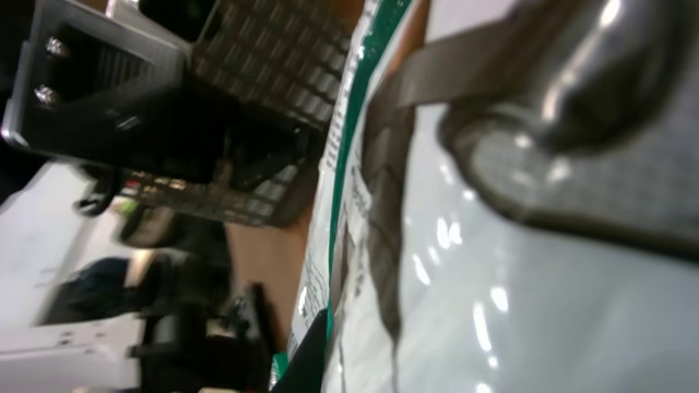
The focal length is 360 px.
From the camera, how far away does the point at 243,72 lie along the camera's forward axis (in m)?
0.447

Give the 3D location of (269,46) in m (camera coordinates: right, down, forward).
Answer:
(-0.097, -0.189, 0.447)

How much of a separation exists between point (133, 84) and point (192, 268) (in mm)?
2342

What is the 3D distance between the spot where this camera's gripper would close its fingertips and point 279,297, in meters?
0.461

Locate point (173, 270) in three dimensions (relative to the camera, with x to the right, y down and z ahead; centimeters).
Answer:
(-115.4, 49.9, 235.1)

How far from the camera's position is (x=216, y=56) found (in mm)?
423

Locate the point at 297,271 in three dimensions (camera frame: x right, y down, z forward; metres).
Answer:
(-0.071, 0.111, 0.520)

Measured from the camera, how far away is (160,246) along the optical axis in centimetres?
204.5

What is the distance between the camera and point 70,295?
2.251 metres

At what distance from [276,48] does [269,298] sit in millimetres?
364

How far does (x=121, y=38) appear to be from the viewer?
143 mm

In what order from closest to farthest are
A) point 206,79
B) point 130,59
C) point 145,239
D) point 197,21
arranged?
point 130,59
point 197,21
point 206,79
point 145,239

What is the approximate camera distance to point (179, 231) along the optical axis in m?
2.058

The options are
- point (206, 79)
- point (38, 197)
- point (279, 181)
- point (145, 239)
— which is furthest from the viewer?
point (38, 197)

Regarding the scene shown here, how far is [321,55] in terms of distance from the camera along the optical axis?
1.591ft

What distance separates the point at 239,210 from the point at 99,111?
41.5 centimetres

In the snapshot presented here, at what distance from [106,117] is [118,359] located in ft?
1.024

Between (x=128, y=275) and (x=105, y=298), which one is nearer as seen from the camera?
(x=105, y=298)

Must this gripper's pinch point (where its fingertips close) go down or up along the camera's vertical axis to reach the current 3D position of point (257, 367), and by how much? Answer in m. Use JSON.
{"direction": "down", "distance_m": 0.181}

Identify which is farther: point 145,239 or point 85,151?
point 145,239

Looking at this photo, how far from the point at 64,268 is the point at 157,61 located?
3.059 metres

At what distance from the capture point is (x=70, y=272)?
2.477m

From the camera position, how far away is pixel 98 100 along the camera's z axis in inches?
5.66

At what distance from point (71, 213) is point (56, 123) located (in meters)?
2.922

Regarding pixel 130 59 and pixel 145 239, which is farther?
pixel 145 239

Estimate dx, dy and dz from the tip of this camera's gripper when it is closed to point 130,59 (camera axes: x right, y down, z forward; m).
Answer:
(-0.087, -0.090, 0.047)
